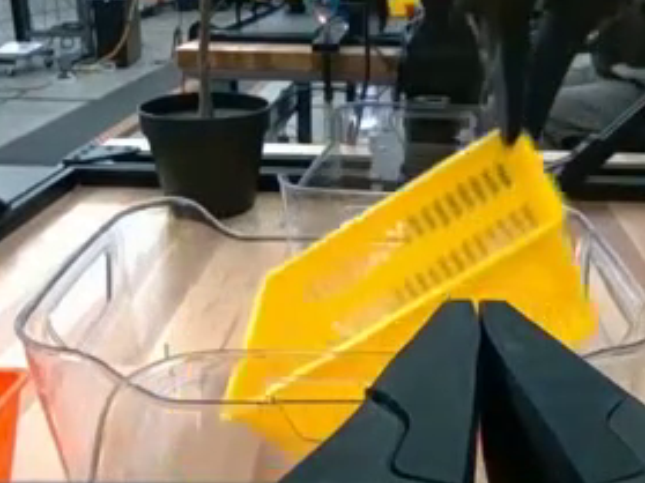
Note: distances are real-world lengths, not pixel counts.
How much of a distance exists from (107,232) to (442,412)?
25.45 inches

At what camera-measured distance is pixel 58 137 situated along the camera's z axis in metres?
4.472

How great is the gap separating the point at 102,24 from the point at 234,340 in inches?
229.71

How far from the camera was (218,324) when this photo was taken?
0.544m

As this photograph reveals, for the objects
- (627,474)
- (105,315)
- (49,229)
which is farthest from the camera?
(49,229)

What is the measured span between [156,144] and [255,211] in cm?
11.4

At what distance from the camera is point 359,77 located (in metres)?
1.892

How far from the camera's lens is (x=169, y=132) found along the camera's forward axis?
701mm

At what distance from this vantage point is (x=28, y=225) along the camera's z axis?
2.420 ft

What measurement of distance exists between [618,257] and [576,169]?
0.184m

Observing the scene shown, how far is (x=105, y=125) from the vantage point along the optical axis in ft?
15.262

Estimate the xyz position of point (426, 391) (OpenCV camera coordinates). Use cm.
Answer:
(1.1, 1.5, 7.4)

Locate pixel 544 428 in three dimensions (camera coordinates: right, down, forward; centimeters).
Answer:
(2.1, 1.7, 6.8)

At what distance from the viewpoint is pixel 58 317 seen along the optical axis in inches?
22.17

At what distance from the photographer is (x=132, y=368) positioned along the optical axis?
497 mm

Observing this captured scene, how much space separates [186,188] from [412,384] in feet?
2.180

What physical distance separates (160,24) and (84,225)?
561.0 cm

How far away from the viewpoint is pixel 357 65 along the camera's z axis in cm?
188.5

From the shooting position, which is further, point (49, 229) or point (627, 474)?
point (49, 229)

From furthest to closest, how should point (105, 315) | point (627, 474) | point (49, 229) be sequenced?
1. point (49, 229)
2. point (105, 315)
3. point (627, 474)

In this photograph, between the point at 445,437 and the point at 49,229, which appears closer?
the point at 445,437

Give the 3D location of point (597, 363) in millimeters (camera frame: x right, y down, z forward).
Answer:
(174, 77, 457)
